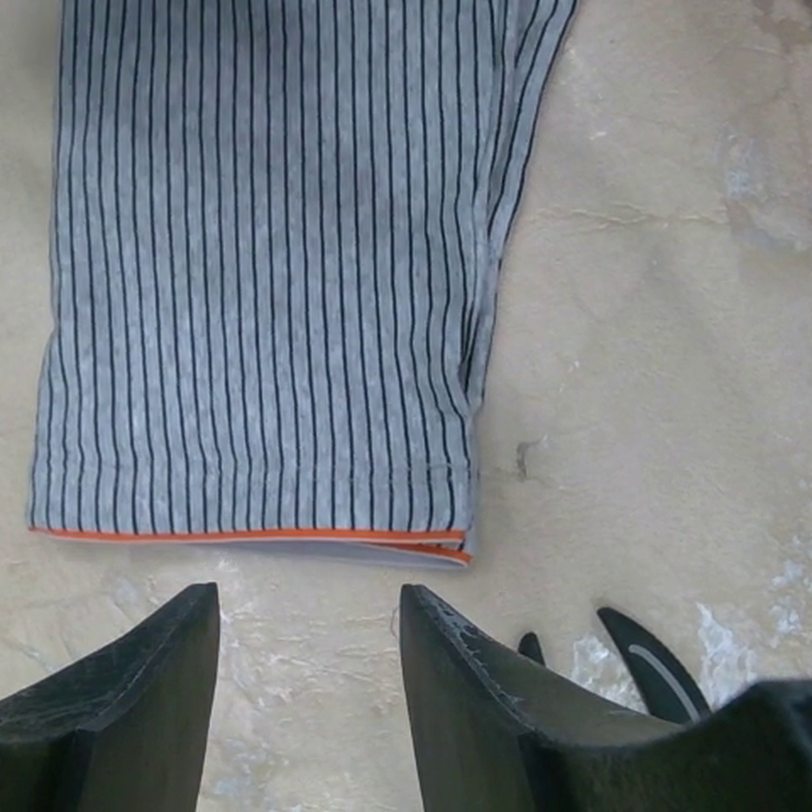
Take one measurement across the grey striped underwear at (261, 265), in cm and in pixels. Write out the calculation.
True size ≈ 16.7 cm
Edge pixels: (50, 251), (494, 282)
Apparent size = sqrt((494 - 50)^2 + (282 - 251)^2) = 445 px
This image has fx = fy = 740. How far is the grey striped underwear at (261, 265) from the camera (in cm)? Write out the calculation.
Distance from the camera = focal length * true size / apparent size = 740 * 16.7 / 445 = 27.8 cm
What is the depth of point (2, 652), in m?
0.282
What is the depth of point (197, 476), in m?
0.267
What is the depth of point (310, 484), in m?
0.258
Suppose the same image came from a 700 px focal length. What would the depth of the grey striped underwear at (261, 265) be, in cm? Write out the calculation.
Distance from the camera = focal length * true size / apparent size = 700 * 16.7 / 445 = 26.3 cm
